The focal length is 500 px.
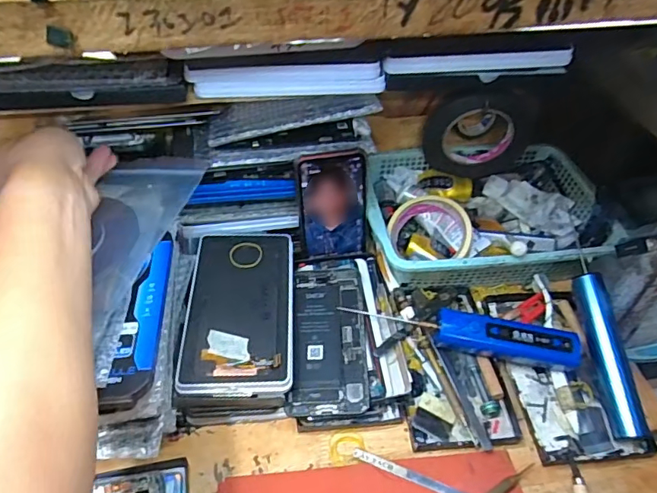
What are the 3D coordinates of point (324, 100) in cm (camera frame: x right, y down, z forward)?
(-0.4, -14.5, 49.6)

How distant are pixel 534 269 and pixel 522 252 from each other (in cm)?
6.7

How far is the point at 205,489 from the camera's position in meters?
0.426

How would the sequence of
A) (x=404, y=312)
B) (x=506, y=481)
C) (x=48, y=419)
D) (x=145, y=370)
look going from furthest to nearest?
(x=404, y=312) → (x=506, y=481) → (x=145, y=370) → (x=48, y=419)

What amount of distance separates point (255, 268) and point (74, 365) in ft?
0.866

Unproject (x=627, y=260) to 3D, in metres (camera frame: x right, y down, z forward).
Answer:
(0.273, 0.013, 0.468)

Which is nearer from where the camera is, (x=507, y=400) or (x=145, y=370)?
(x=145, y=370)

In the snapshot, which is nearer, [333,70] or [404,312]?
[333,70]

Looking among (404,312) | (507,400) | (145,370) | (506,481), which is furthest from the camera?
(404,312)

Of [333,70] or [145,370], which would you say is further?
[333,70]

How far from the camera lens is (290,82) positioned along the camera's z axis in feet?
1.563

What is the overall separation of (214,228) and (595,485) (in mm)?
429

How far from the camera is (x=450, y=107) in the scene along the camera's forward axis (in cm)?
57.8

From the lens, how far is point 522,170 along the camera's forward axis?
660 millimetres

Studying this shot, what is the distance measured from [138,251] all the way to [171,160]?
0.356 ft

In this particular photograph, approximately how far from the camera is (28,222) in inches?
11.86

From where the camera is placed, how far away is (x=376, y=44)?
43.8cm

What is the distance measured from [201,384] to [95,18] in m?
0.339

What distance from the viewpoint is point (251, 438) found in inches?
18.08

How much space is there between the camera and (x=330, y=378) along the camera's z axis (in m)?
0.469

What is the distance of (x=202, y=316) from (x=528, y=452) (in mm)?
320

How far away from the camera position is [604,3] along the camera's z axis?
0.590 ft

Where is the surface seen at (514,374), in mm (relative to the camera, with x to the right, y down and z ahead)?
(183, 126, 504)
